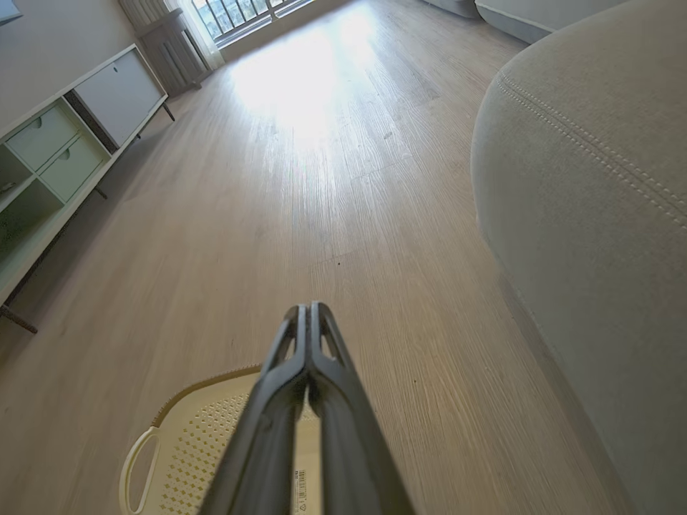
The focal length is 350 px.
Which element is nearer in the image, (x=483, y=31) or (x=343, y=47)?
(x=483, y=31)

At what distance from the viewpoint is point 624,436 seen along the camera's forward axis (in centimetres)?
27.4

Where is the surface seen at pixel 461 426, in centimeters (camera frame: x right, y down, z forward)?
(15.8, 23.0, 49.6)

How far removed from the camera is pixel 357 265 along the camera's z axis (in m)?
0.782

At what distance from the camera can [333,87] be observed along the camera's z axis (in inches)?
63.89

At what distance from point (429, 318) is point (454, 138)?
572 millimetres

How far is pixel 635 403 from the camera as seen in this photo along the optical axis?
0.249m

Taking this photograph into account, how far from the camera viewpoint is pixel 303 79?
1.892 meters

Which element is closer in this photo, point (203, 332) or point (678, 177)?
point (678, 177)

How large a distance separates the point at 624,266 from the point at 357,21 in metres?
2.637

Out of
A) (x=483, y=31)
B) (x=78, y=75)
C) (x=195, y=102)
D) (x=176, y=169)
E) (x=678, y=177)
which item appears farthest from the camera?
(x=195, y=102)

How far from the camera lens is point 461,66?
1.267 metres

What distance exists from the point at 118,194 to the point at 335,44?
1549 mm

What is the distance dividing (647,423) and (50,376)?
1.225 meters

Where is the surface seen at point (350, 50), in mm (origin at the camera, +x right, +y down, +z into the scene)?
(36, -1138, 1939)

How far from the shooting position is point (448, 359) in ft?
1.865

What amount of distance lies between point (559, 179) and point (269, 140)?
134.5 cm

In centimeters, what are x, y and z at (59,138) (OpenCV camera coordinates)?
(-120.4, -50.9, 136.1)

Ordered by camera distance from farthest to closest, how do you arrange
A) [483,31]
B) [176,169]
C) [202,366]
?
[176,169] → [483,31] → [202,366]

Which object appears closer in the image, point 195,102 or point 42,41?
point 42,41

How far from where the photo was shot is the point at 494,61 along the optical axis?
120.9 centimetres

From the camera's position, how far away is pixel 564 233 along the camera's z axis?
0.976ft

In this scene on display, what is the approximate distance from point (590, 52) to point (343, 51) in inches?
75.68
